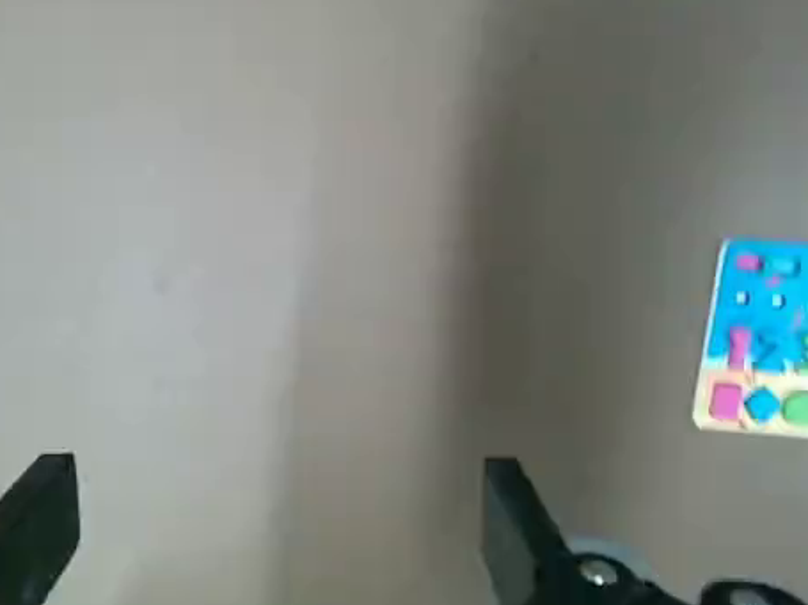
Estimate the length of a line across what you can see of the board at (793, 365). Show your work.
Real size ~ 17.9 cm
Endpoints: (788, 435), (802, 244)
Size in the image = sqrt((802 - 788)**2 + (435 - 244)**2) = 192 px
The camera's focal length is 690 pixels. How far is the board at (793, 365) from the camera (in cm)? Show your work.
Distance = focal length * real size / size in the image = 690 * 17.9 / 192 = 64.3 cm
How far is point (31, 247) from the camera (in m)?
0.630
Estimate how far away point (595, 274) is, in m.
0.617
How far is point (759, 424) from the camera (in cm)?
63.0
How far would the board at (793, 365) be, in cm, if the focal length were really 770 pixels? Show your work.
Distance = focal length * real size / size in the image = 770 * 17.9 / 192 = 71.8 cm
